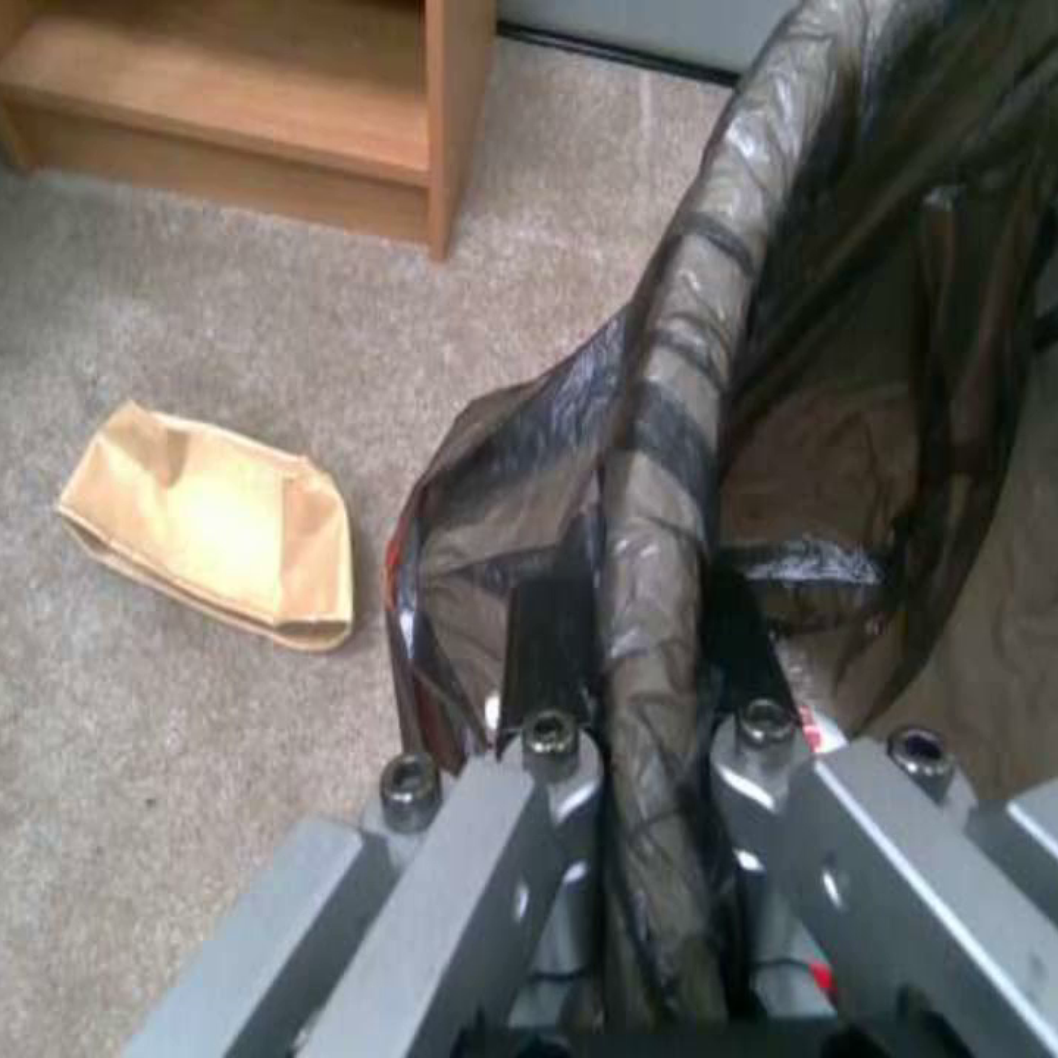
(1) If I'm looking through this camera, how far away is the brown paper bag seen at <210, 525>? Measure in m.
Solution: Roughly 0.485 m.
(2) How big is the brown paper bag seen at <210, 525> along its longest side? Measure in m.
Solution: About 0.184 m.
